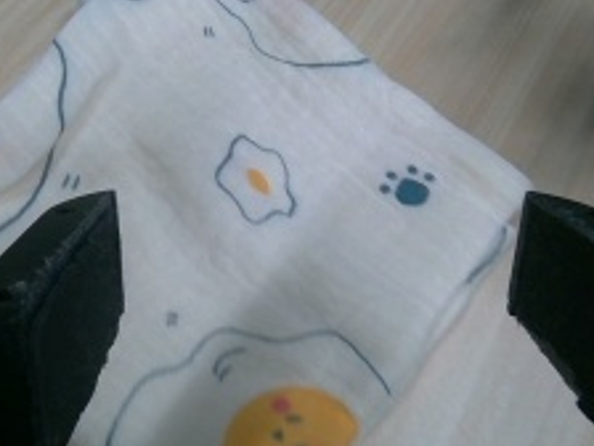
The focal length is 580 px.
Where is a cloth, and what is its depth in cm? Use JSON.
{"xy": [316, 203], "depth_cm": 18.2}
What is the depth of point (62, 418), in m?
0.074
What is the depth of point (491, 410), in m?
0.171
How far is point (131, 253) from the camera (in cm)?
17.3
